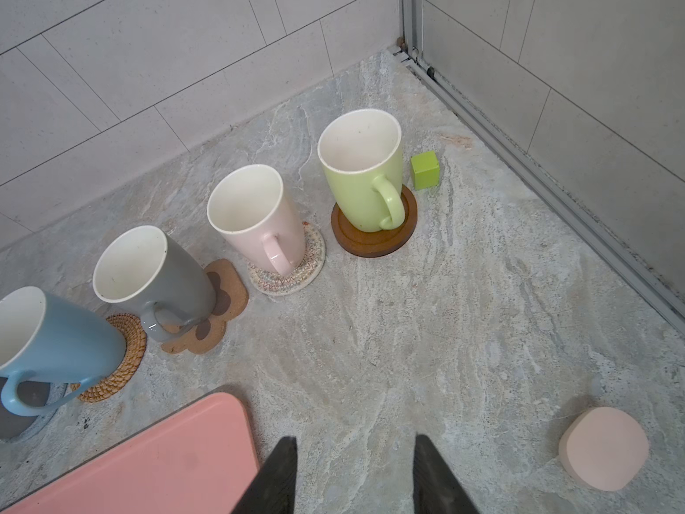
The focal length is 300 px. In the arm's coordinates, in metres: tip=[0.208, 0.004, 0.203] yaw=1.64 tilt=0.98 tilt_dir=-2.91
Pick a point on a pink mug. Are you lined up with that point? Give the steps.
Pink mug: at (241, 195)
Spot straight below the gripper: (402, 452)
Offset right in the picture ~ -0.150 m
Offset up in the picture ~ 0.227 m
Picture right, in the arm's axes = (cos(yaw), sin(yaw)) = (cos(1.64), sin(1.64)) = (-0.069, 0.998)
Picture up, in the arm's axes = (-sin(yaw), cos(yaw)) = (-0.998, -0.069)
Move = offset right * picture right + offset up * picture up = -0.150 * (-0.069, 0.998) + 0.227 * (-0.998, -0.069) = (-0.216, -0.165) m
Goal = tip + move = (0.208, 0.004) + (-0.216, -0.165) = (-0.008, -0.161) m
Length of the move = sqrt((-0.216)**2 + (-0.165)**2) = 0.272 m
Lined up (within 0.02 m)? 0.272 >= 0.02, so no
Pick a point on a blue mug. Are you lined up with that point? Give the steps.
Blue mug: at (38, 339)
Spot straight below the gripper: (402, 452)
Offset right in the picture ~ -0.325 m
Offset up in the picture ~ 0.083 m
Picture right, in the arm's axes = (cos(yaw), sin(yaw)) = (cos(1.64), sin(1.64)) = (-0.069, 0.998)
Picture up, in the arm's axes = (-sin(yaw), cos(yaw)) = (-0.998, -0.069)
Move = offset right * picture right + offset up * picture up = -0.325 * (-0.069, 0.998) + 0.083 * (-0.998, -0.069) = (-0.060, -0.330) m
Goal = tip + move = (0.208, 0.004) + (-0.060, -0.330) = (0.148, -0.326) m
Length of the move = sqrt((-0.060)**2 + (-0.330)**2) = 0.335 m
Lined up (within 0.02 m)? 0.335 >= 0.02, so no
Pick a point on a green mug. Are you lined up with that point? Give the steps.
Green mug: at (361, 156)
Spot straight below the gripper: (402, 452)
Offset right in the picture ~ -0.020 m
Offset up in the picture ~ 0.271 m
Picture right, in the arm's axes = (cos(yaw), sin(yaw)) = (cos(1.64), sin(1.64)) = (-0.069, 0.998)
Picture up, in the arm's axes = (-sin(yaw), cos(yaw)) = (-0.998, -0.069)
Move = offset right * picture right + offset up * picture up = -0.020 * (-0.069, 0.998) + 0.271 * (-0.998, -0.069) = (-0.269, -0.039) m
Goal = tip + move = (0.208, 0.004) + (-0.269, -0.039) = (-0.061, -0.035) m
Length of the move = sqrt((-0.269)**2 + (-0.039)**2) = 0.272 m
Lined up (within 0.02 m)? 0.272 >= 0.02, so no
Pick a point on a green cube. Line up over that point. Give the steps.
Green cube: at (426, 166)
Spot straight below the gripper: (402, 452)
Offset right in the picture ~ 0.052 m
Offset up in the picture ~ 0.285 m
Picture right, in the arm's axes = (cos(yaw), sin(yaw)) = (cos(1.64), sin(1.64)) = (-0.069, 0.998)
Picture up, in the arm's axes = (-sin(yaw), cos(yaw)) = (-0.998, -0.069)
Move = offset right * picture right + offset up * picture up = 0.052 * (-0.069, 0.998) + 0.285 * (-0.998, -0.069) = (-0.288, 0.032) m
Goal = tip + move = (0.208, 0.004) + (-0.288, 0.032) = (-0.080, 0.036) m
Length of the move = sqrt((-0.288)**2 + 0.032**2) = 0.290 m
Lined up before the move (within 0.02 m)? 0.290 >= 0.02, so no
